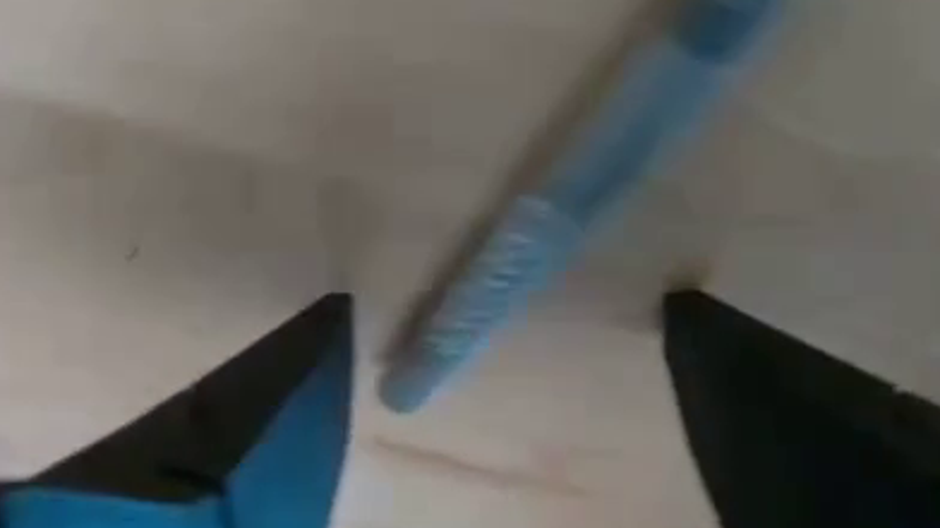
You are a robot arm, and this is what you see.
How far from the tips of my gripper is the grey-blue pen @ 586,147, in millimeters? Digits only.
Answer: 30
